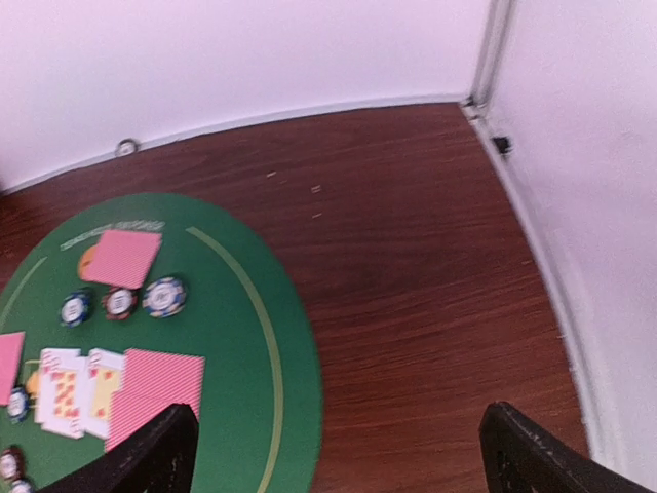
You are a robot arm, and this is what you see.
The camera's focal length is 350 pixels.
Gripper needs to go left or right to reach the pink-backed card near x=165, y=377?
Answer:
left
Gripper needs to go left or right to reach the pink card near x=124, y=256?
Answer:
left
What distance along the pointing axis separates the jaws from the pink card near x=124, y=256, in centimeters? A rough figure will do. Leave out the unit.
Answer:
25
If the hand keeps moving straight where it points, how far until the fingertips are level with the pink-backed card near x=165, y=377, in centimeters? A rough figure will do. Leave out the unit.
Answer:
15
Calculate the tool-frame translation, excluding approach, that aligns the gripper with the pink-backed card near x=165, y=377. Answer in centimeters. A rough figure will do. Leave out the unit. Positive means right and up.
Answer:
[-16, -14]
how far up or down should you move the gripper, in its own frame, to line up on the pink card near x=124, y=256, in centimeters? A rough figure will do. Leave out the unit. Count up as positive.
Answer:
-6
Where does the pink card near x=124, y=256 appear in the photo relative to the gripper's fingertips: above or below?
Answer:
above
